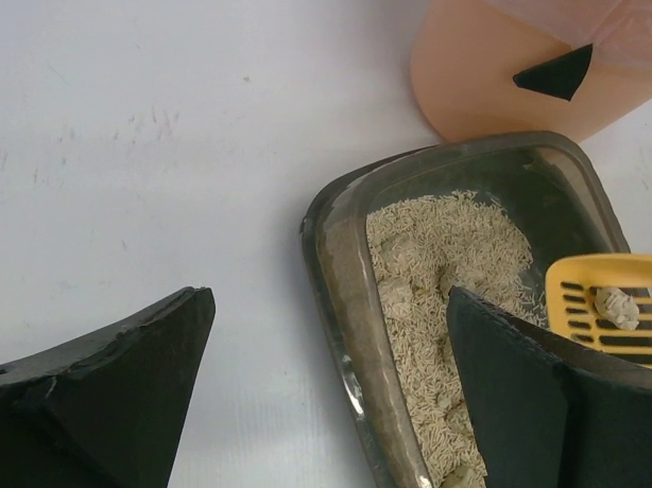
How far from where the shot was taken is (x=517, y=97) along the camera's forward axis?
1.093 feet

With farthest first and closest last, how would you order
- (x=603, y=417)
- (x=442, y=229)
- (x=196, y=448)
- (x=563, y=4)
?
1. (x=442, y=229)
2. (x=196, y=448)
3. (x=563, y=4)
4. (x=603, y=417)

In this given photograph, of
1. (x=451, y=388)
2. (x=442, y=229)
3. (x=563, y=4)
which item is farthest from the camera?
(x=442, y=229)

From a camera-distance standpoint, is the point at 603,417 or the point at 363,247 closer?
the point at 603,417

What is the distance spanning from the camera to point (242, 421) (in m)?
0.323

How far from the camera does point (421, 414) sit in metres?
0.327

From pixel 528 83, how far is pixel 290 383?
0.298m

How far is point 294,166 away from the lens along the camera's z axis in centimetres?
39.9

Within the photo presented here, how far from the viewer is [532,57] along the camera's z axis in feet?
0.974

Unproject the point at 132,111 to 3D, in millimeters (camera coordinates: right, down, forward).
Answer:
(-180, -123, 384)

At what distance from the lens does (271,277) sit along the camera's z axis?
1.186 feet

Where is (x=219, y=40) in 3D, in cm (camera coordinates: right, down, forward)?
(-11.0, -21.0, 42.7)

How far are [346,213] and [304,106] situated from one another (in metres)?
0.190

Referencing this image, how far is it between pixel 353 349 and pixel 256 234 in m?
0.143

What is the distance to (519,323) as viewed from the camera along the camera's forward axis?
0.106m

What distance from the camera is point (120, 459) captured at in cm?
8.9

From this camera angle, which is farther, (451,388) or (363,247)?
(451,388)

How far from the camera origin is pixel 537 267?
410 millimetres

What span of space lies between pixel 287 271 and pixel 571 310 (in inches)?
8.56

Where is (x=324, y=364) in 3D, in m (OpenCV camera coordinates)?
(-0.001, 0.101, 0.348)

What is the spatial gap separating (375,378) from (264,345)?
0.363ft

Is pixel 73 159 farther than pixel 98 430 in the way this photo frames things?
Yes

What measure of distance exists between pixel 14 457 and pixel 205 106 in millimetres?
383
